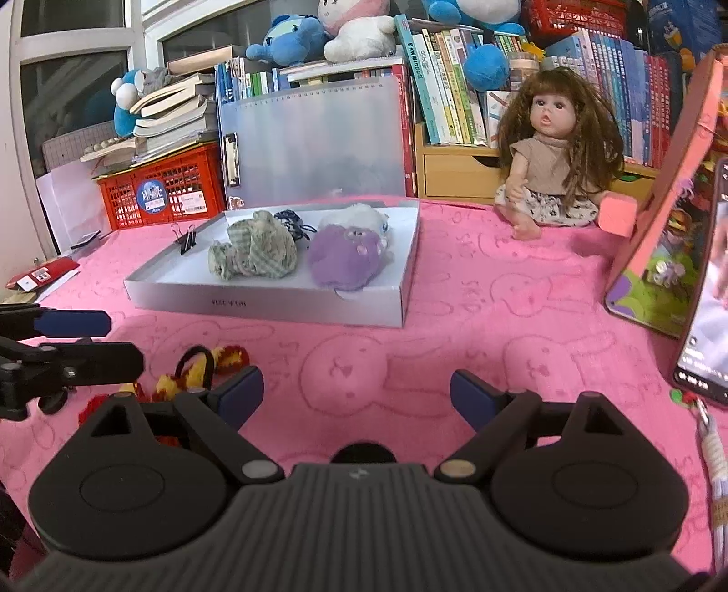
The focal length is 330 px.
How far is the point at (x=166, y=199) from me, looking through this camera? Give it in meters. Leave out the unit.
0.613

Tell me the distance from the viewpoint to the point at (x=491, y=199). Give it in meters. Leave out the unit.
0.500

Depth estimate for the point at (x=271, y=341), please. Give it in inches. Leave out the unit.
9.9

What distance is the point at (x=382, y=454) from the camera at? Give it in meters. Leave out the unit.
0.153

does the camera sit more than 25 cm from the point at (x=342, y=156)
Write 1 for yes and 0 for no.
1

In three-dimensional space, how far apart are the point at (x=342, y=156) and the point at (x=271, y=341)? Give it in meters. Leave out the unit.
0.375

